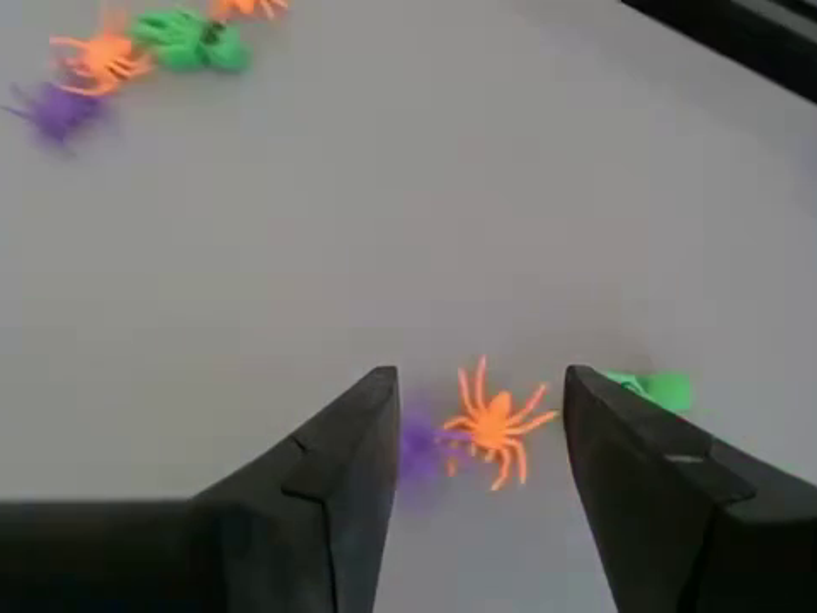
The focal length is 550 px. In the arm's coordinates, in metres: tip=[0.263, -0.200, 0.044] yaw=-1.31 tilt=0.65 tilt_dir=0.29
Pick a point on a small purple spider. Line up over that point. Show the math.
Small purple spider: at (62, 111)
Where the gripper would land: (471, 417)
Gap right in the image ≈ -0.132 m
Gap up in the image ≈ 0.096 m
Image right, in the arm's axes = (cos(yaw), sin(yaw)) = (cos(-1.31), sin(-1.31)) = (0.258, -0.966)
Image up, in the arm's axes = (-sin(yaw), cos(yaw)) = (0.966, 0.258)
Move = gap right × image right + gap up × image up = -0.132 × (0.258, -0.966) + 0.096 × (0.966, 0.258) = (0.059, 0.152) m
New position = tip + move = (0.263, -0.200) + (0.059, 0.152) = (0.322, -0.048) m
Length of the move = √(0.059² + 0.152²) = 0.163 m
Lined up already (within 0.02 m)? 0.163 ≥ 0.02, so no
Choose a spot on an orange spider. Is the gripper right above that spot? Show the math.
Orange spider: at (489, 423)
Where the gripper would land: (471, 417)
Gap right in the image ≈ 0.005 m
Gap up in the image ≈ -0.001 m
Image right, in the arm's axes = (cos(yaw), sin(yaw)) = (cos(-1.31), sin(-1.31)) = (0.258, -0.966)
Image up, in the arm's axes = (-sin(yaw), cos(yaw)) = (0.966, 0.258)
Move = gap right × image right + gap up × image up = 0.005 × (0.258, -0.966) + (-0.001) × (0.966, 0.258) = (0.000, -0.005) m
New position = tip + move = (0.263, -0.200) + (0.000, -0.005) = (0.263, -0.205) m
Length of the move = √(0.000² + (-0.005)²) = 0.005 m
Lined up (within 0.02 m)? 0.005 < 0.02, so yes
